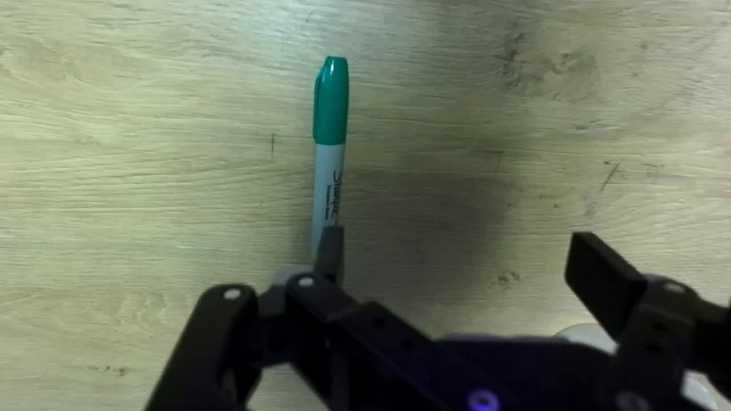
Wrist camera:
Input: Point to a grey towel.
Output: no grey towel visible
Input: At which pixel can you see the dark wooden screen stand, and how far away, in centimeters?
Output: not in the image
